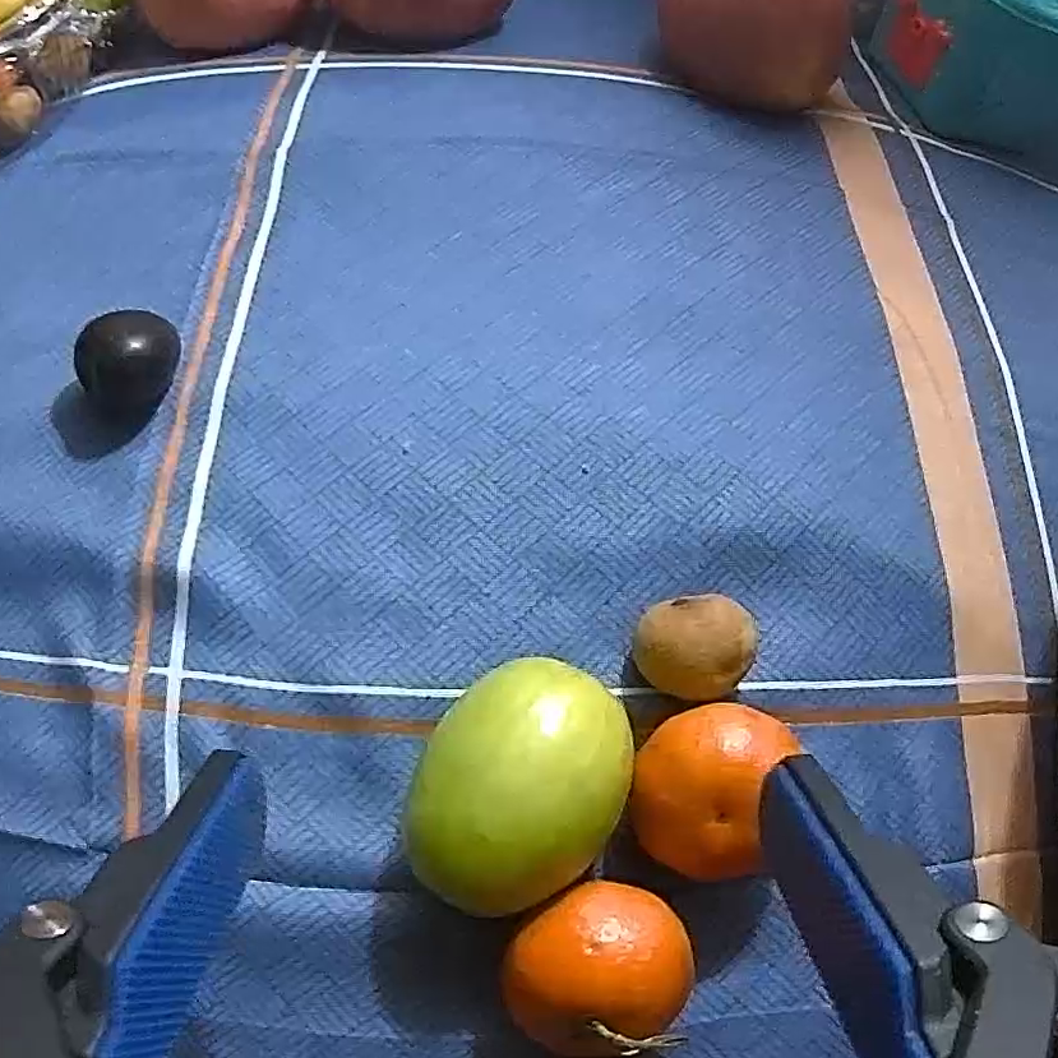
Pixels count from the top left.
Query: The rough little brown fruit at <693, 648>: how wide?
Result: 2.6 centimetres.
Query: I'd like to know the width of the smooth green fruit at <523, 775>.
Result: 3.8 centimetres.
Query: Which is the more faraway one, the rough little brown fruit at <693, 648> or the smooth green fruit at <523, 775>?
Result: The rough little brown fruit.
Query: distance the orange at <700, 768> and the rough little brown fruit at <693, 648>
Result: 2.7 centimetres.
